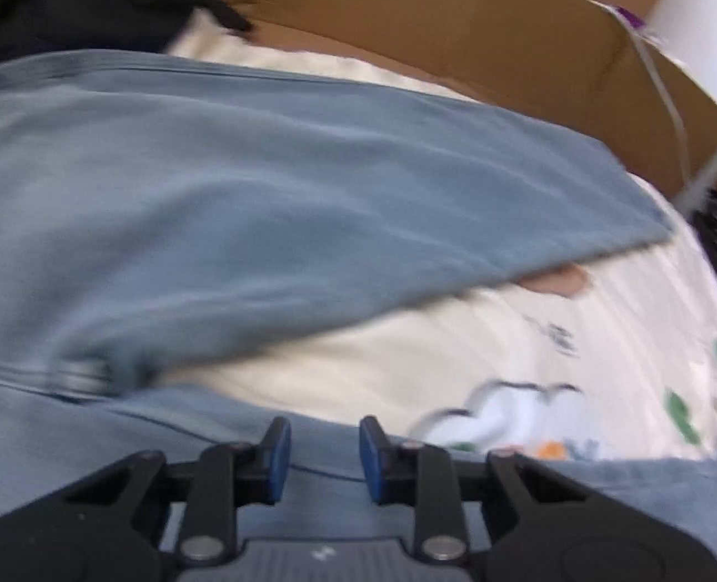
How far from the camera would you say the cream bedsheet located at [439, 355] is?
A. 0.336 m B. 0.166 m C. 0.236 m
C
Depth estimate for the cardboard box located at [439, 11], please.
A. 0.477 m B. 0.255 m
A
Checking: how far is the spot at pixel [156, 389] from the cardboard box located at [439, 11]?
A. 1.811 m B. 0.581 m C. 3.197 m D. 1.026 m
B
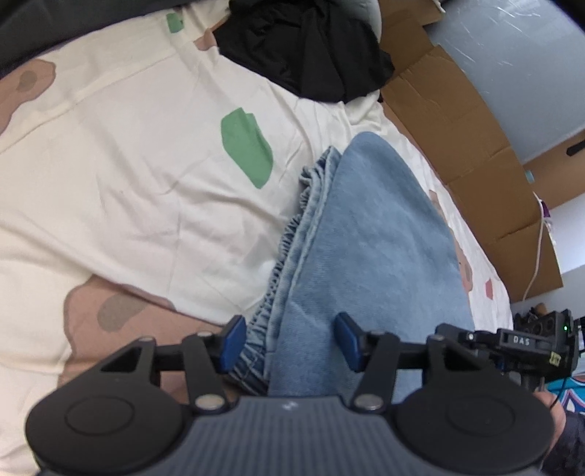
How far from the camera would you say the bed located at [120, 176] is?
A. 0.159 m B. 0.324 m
A
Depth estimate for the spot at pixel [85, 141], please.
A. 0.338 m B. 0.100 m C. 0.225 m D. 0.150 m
D
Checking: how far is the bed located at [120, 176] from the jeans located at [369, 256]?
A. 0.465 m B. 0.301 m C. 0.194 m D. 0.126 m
C
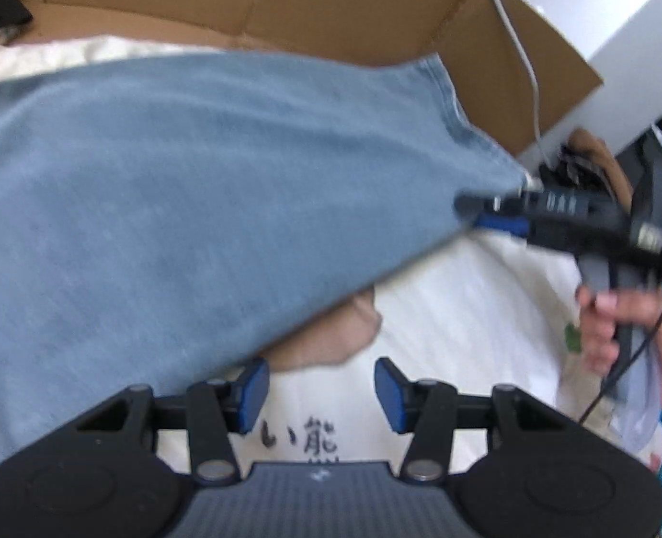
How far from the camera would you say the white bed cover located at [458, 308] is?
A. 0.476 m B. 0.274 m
B
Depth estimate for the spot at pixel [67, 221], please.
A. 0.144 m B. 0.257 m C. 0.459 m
A
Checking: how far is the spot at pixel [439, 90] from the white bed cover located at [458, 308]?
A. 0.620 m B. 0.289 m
B
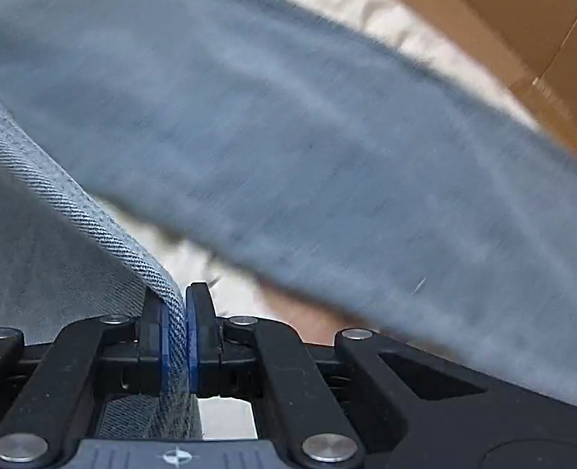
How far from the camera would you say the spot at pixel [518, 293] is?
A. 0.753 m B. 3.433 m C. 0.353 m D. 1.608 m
C
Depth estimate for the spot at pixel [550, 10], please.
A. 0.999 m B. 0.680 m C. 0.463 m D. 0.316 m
C
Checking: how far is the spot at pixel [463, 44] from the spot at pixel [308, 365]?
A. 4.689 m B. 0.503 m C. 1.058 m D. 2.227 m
B
